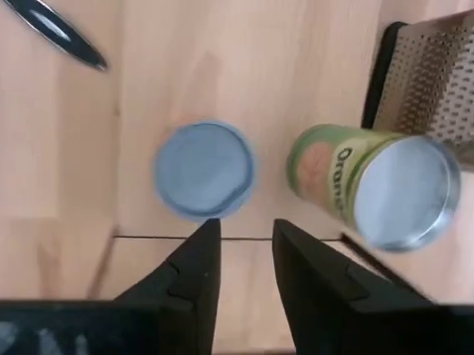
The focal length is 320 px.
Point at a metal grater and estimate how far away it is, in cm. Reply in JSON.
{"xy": [458, 96], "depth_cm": 23.3}
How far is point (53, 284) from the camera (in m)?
0.303
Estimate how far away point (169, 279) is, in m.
0.062
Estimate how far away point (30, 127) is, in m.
0.270
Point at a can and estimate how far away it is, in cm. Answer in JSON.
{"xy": [381, 177], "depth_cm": 17.6}
